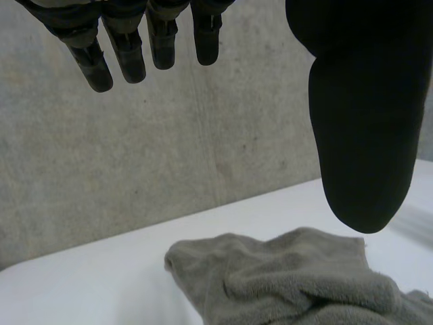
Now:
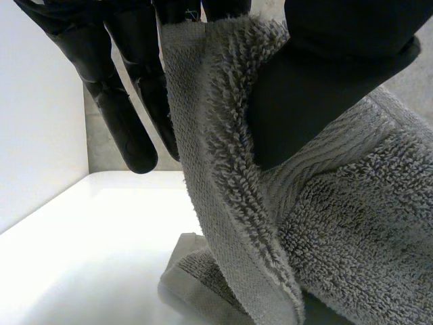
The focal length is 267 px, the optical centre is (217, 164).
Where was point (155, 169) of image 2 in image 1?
[66, 248]
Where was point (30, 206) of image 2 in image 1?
out of view
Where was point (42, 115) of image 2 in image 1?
out of view
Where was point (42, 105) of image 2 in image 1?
out of view
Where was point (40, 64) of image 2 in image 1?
out of view
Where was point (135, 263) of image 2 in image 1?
out of view
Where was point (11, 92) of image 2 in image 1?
out of view
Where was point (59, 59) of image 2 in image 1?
out of view
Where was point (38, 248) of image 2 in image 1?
out of view
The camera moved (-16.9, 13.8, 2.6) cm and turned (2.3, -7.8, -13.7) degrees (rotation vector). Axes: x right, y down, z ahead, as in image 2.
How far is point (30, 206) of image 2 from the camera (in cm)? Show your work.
In image 1: out of view, so can't triangulate
Depth by eye: about 41.4 cm
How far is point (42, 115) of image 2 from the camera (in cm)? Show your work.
In image 1: out of view, so can't triangulate
Depth by eye: about 45.4 cm
